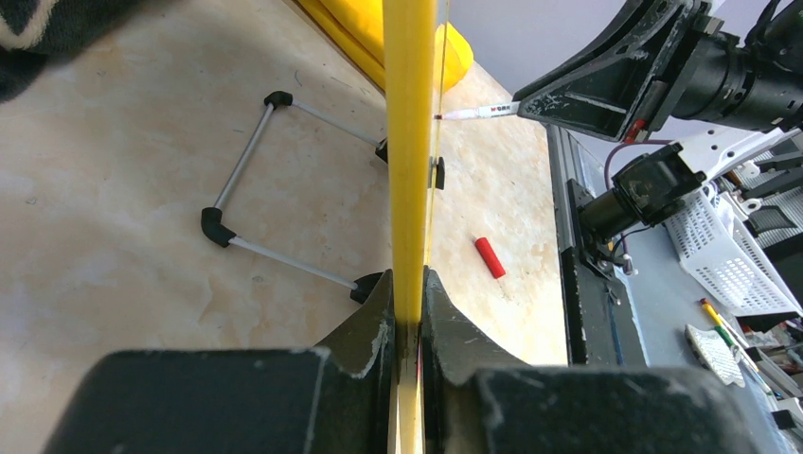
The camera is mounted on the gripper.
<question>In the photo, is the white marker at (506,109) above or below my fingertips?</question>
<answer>In the photo, the white marker at (506,109) is above the fingertips.</answer>
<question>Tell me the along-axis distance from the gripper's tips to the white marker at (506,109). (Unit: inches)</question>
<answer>Looks like 7.6 in.</answer>
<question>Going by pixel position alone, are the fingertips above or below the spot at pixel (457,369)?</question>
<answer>In the 2D image, the fingertips are above the spot at pixel (457,369).</answer>
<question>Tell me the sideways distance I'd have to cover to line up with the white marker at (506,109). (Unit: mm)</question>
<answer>About 75 mm right, I think.</answer>
